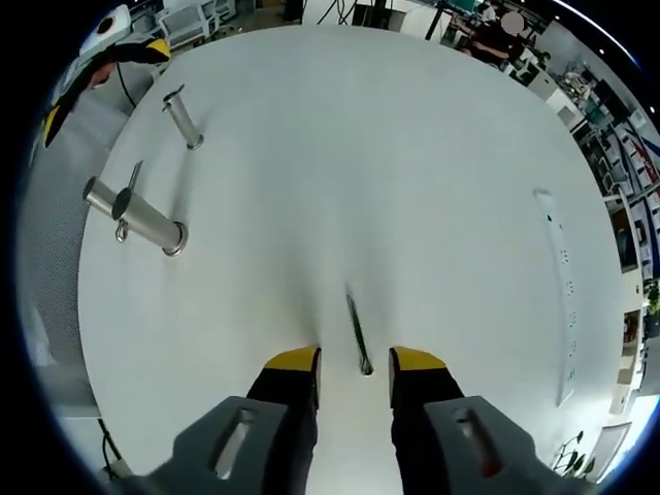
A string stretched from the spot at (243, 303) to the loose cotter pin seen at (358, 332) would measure 0.07m.
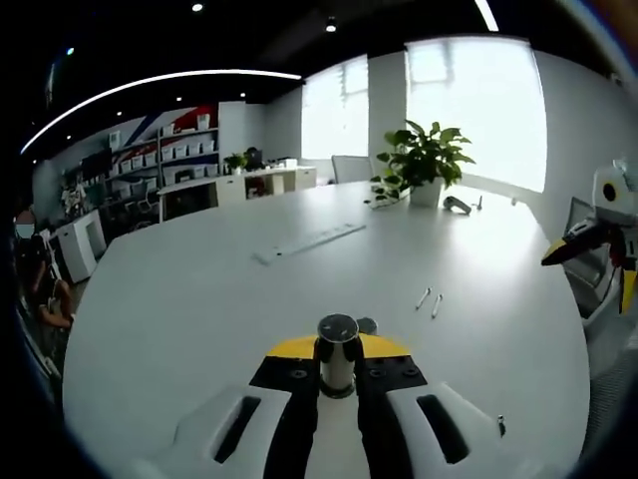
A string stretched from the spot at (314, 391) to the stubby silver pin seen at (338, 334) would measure 0.04m.
